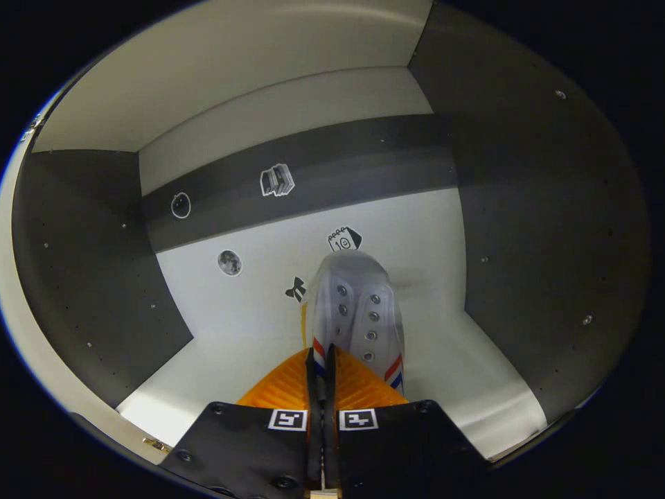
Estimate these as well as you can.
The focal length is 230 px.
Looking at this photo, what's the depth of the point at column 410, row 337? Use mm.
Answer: 261 millimeters.
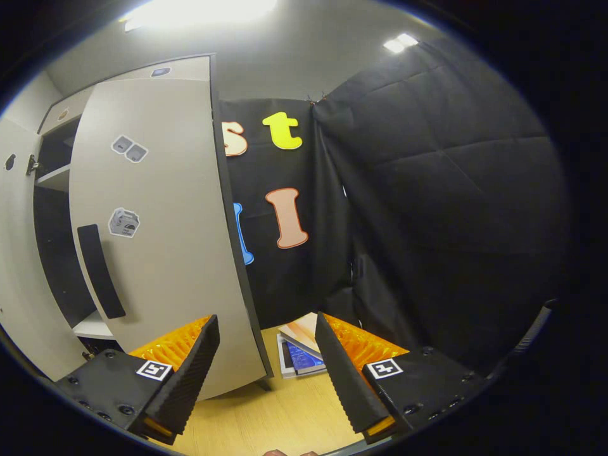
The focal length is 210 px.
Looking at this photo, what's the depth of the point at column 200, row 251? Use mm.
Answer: 282 millimeters.
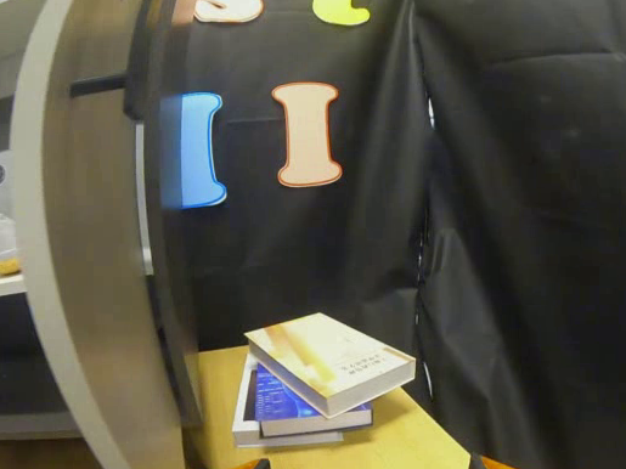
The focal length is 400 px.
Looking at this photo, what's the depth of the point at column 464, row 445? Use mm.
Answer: 792 millimeters.
